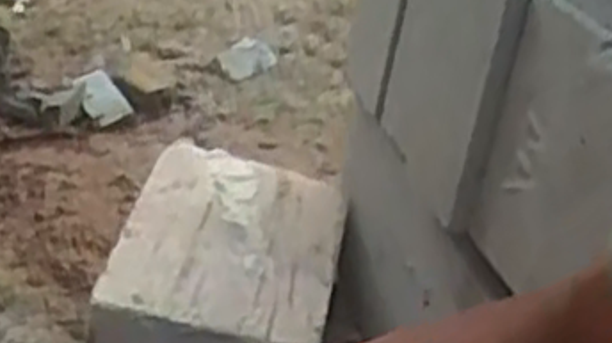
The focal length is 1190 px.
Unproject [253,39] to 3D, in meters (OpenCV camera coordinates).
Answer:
(-0.094, -0.234, 2.135)

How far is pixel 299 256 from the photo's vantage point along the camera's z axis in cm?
113.1

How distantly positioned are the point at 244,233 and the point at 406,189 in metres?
0.17

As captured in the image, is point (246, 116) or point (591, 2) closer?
point (591, 2)

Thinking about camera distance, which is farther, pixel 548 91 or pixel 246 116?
pixel 246 116

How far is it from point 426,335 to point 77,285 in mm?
943

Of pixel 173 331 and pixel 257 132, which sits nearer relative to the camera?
pixel 173 331

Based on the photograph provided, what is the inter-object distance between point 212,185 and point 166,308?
22.0cm

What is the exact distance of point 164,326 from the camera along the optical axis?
38.93 inches

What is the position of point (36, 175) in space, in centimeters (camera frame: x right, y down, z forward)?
(-35.8, 0.4, 156.2)

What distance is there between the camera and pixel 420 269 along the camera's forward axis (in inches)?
41.32

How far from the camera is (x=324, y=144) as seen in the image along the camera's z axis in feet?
6.17

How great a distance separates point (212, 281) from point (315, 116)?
932 mm

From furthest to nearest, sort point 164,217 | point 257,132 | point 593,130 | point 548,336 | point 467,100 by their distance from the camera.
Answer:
point 257,132 > point 164,217 > point 467,100 > point 593,130 > point 548,336

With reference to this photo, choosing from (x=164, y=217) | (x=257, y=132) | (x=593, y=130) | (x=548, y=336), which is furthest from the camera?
(x=257, y=132)

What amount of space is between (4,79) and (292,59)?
1.745ft

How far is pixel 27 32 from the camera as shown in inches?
82.02

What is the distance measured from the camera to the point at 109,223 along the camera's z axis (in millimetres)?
1500

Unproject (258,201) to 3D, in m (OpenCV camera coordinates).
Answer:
(-0.047, 0.030, 1.182)

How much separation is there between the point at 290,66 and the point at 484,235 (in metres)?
1.20

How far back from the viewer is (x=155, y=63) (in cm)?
204.0

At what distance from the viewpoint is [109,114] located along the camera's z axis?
179.1 cm

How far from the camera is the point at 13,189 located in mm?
1512
